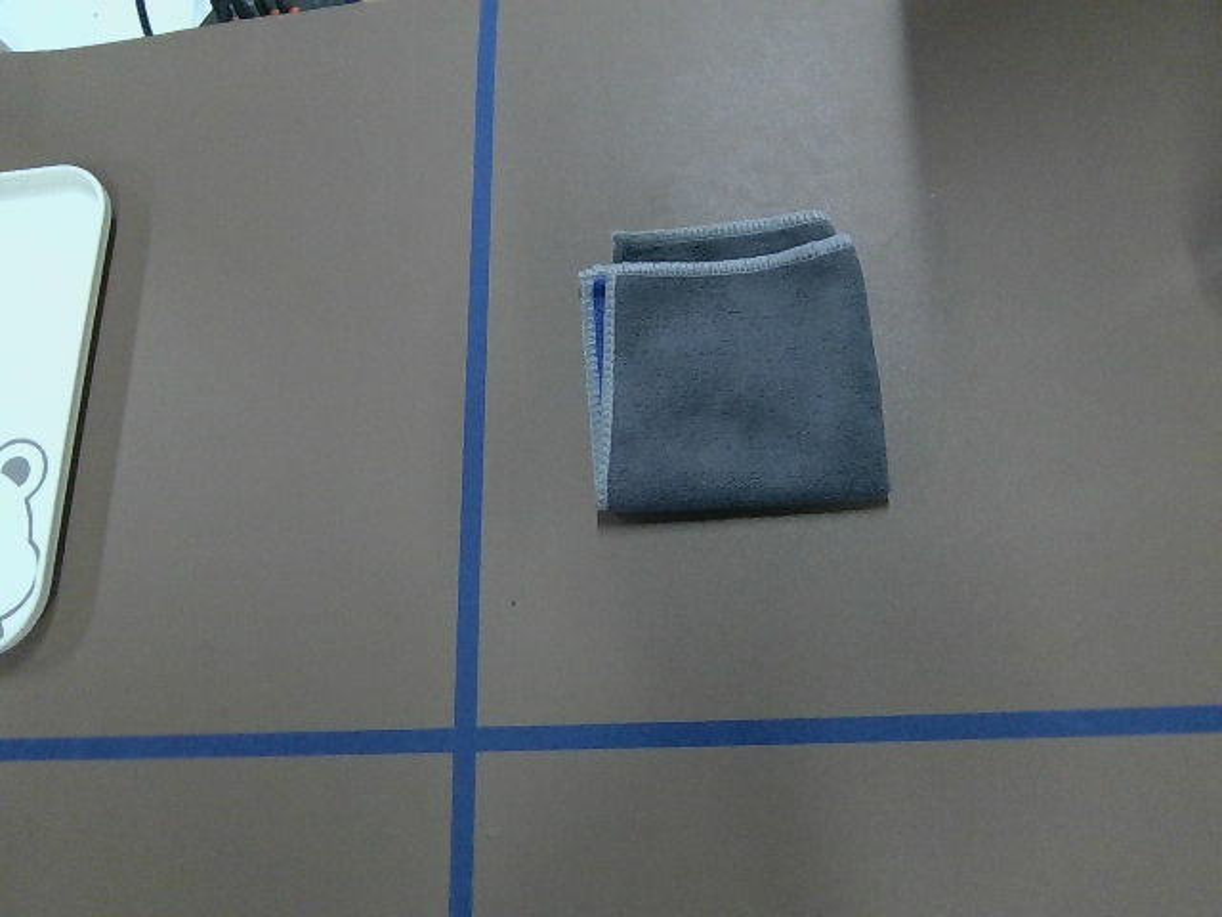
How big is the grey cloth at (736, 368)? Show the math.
Real size ≈ 12.6 cm
Endpoints: (589, 383), (872, 355)
Size in pixels = sqrt((872 - 589)^2 + (383 - 355)^2) = 284 px
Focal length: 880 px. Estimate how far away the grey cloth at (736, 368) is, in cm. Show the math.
Distance = focal length * real size / size in pixels = 880 * 12.6 / 284 = 39.0 cm
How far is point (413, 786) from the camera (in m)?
0.374
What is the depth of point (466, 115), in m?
0.464
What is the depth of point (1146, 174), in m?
0.397
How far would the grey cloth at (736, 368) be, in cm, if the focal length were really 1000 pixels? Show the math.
Distance = focal length * real size / size in pixels = 1000 * 12.6 / 284 = 44.4 cm
